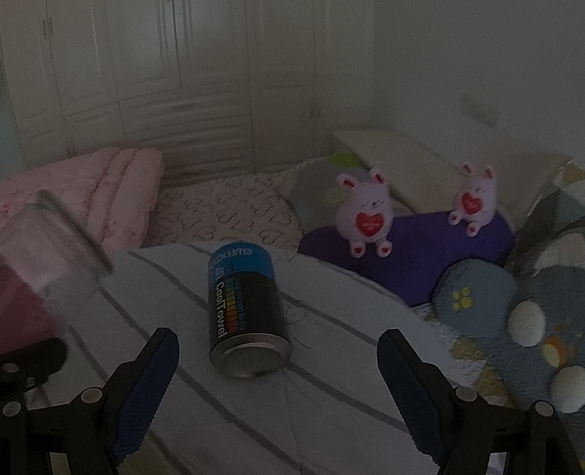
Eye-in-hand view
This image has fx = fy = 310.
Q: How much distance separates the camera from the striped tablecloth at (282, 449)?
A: Approximately 18.3 cm.
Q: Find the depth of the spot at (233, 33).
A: Approximately 142.9 cm.
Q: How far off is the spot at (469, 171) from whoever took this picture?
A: Approximately 64.5 cm.
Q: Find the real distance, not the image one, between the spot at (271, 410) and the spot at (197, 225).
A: Approximately 104.8 cm.
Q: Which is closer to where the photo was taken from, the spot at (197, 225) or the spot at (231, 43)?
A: The spot at (197, 225).
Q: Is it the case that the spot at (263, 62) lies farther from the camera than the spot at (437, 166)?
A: Yep.
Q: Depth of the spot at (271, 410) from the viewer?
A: Approximately 21.0 cm.
